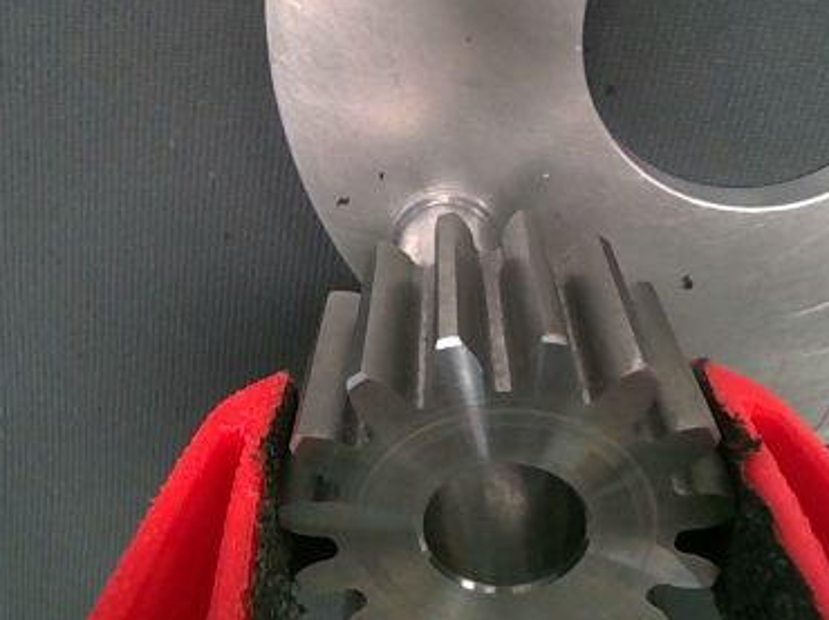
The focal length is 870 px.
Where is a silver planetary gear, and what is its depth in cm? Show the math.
Location: (507, 437)
Endpoints: (296, 422), (723, 476)
Span in the image = √((723 − 296)² + (476 − 422)²) = 430 px
True span ≈ 4.0 cm
Depth = focal length × true span ÷ span in the image = 870 × 4.0 ÷ 430 = 8.1 cm
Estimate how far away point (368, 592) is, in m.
0.09
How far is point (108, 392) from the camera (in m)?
0.15
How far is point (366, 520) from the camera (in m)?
0.08
